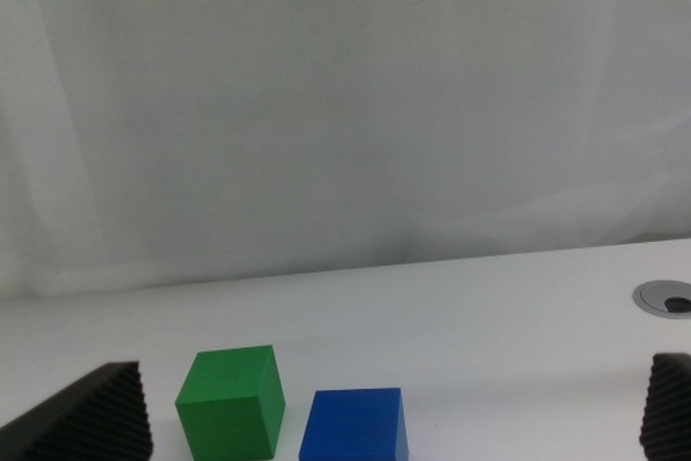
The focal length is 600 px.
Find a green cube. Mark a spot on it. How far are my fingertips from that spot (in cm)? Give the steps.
Where the fingertips would meet: at (409, 400), depth ~ 11.9 cm
Green cube: at (231, 402), depth ~ 35.6 cm
Forward = object depth - fingertip depth = 35.6 - 11.9 = 23.7 cm
Right of the fingertips ~ -9.1 cm
Down from the fingertips ~ 6.4 cm
Total distance = sqrt(forward**2 + right**2 + down**2) = sqrt(23.7**2 + (-9.1)**2 + 6.4**2) = 26.2 cm
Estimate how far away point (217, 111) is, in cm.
53.2
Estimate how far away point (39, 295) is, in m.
0.617
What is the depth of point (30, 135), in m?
0.541
